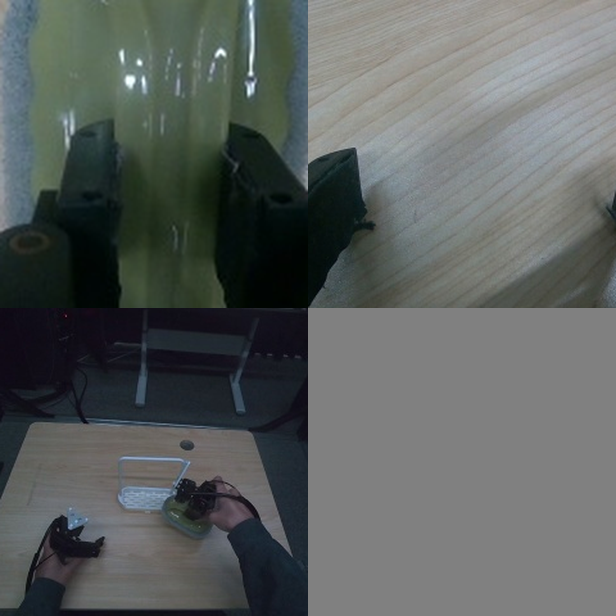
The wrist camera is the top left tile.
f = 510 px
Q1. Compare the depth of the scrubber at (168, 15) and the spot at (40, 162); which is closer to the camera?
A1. The scrubber at (168, 15) is closest.

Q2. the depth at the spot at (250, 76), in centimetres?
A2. Looks like 11.3 cm.

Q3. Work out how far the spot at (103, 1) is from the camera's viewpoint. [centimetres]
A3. I'd say 9.5 cm.

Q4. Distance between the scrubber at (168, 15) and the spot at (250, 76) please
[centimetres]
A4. Around 2.9 cm.

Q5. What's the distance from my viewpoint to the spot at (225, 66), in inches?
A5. It's about 3.7 in away.

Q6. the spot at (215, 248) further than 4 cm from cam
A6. yep

